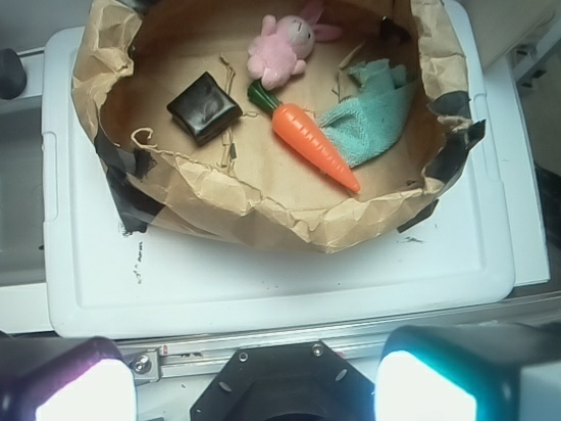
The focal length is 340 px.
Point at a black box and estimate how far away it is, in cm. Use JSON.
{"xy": [204, 107], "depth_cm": 27.6}
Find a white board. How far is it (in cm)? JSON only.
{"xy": [271, 280], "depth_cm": 28.9}
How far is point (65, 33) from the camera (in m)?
0.314
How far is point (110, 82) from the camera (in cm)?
18.1
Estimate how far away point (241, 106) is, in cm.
30.4
